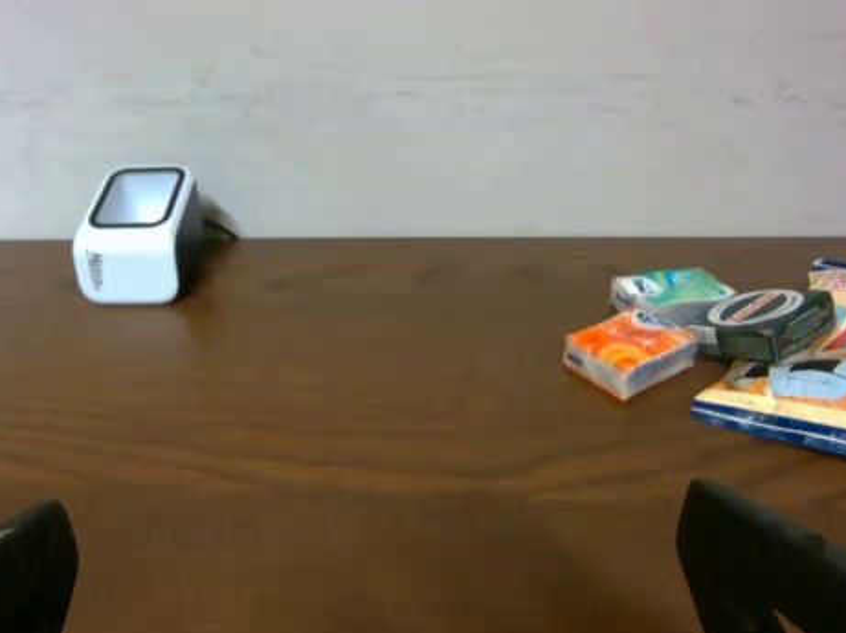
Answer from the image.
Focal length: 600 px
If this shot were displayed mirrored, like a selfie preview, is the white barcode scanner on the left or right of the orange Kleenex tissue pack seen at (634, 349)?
Right

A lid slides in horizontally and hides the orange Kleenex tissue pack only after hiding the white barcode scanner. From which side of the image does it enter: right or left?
Left

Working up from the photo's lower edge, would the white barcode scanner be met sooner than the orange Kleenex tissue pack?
No

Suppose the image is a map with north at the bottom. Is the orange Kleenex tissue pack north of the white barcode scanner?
Yes

